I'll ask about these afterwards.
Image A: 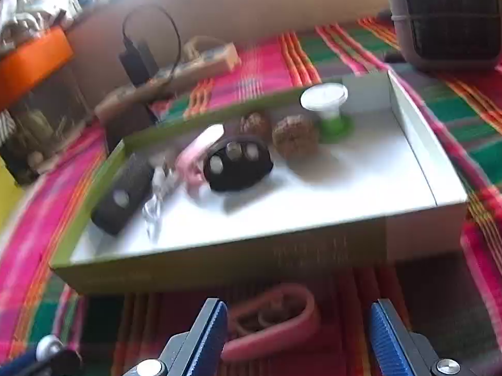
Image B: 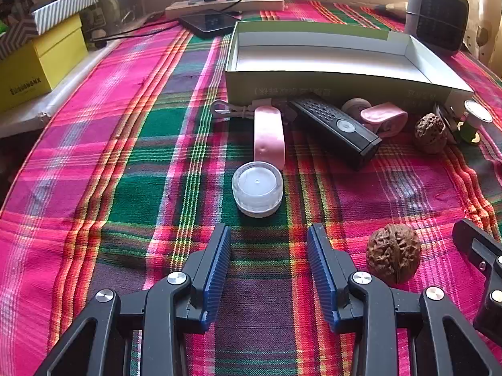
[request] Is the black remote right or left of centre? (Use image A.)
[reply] Left
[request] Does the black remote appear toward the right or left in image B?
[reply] Right
